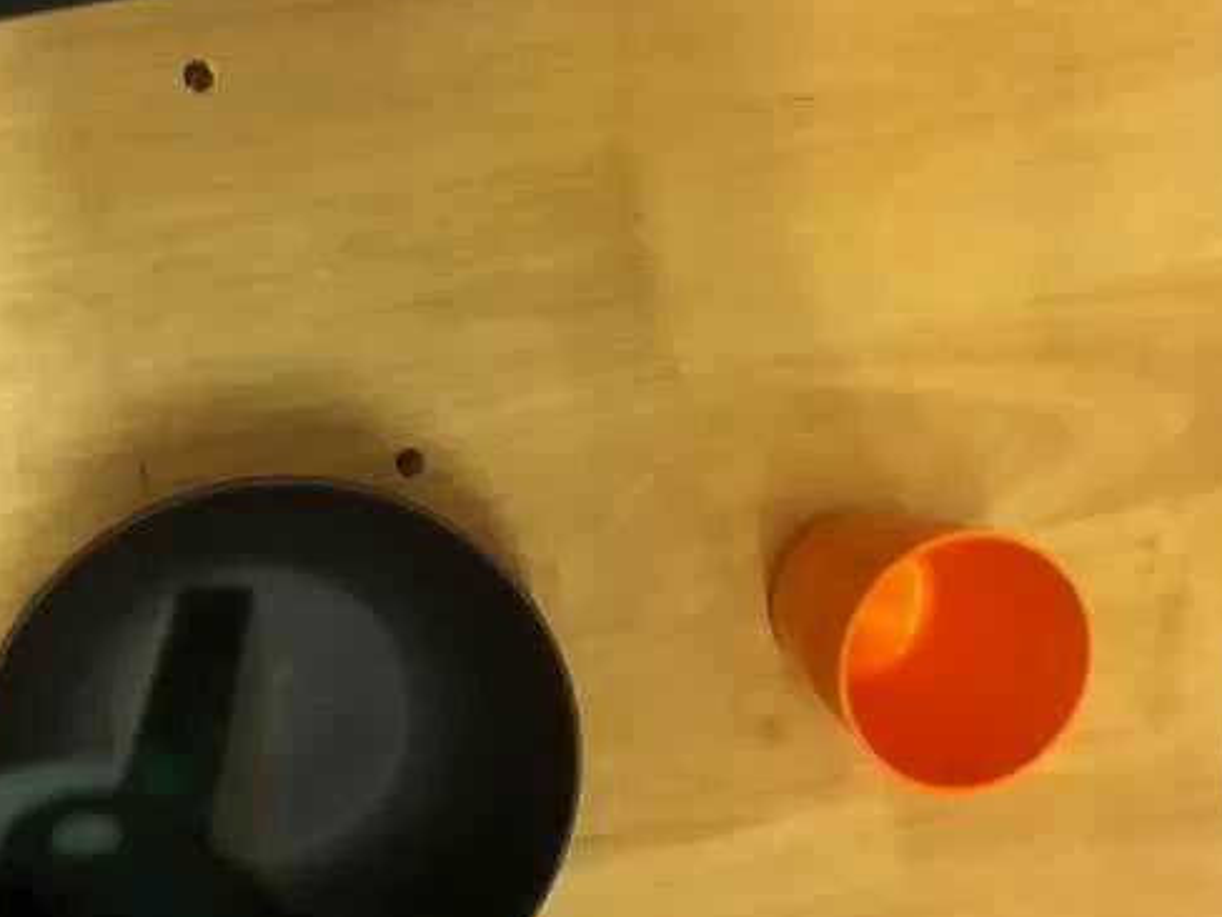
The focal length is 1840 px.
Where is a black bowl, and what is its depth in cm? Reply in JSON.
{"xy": [396, 787], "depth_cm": 58.4}
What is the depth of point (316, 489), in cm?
49.8
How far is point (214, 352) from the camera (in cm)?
55.4
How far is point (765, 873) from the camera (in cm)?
61.6
